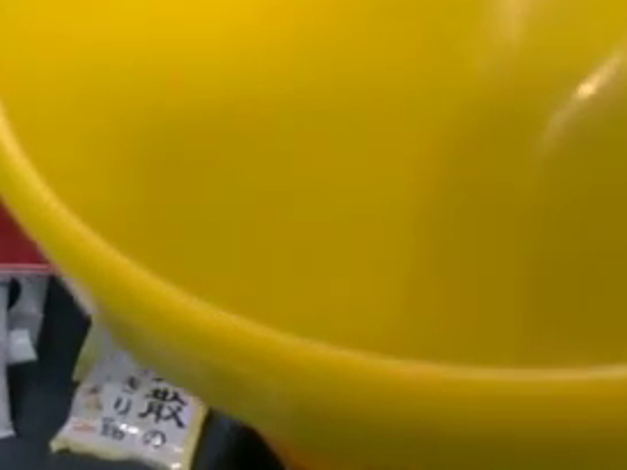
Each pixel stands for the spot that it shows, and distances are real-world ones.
The vector from point (x=125, y=404) to point (x=5, y=246) has a length of 394 mm.
The camera sees point (x=5, y=246) at a depth of 365 mm.
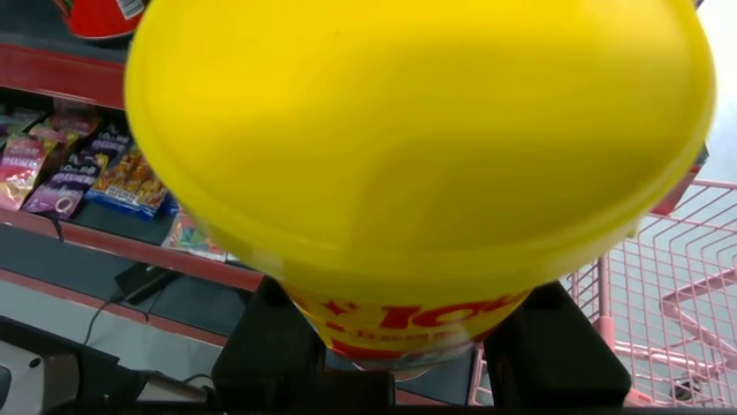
The vector from point (x=54, y=297) to point (x=115, y=233) has a length of 699 mm.
The camera sees point (x=54, y=297) at a depth of 1163 mm.
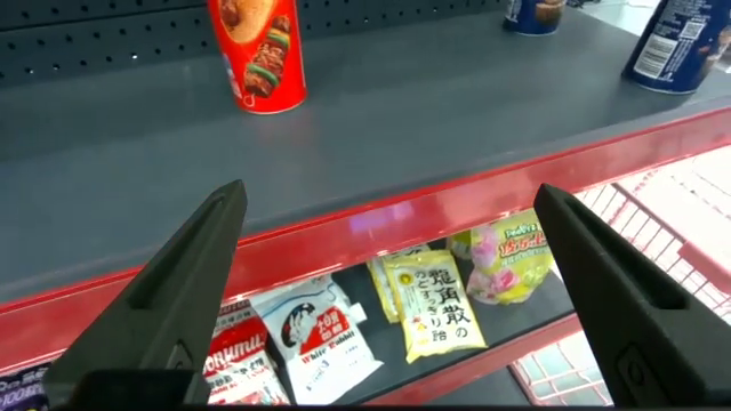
The vector from point (x=605, y=207) to the snack packets at (x=433, y=303) has a length of 322 mm.
The camera sees the snack packets at (x=433, y=303) at a depth of 637 mm.
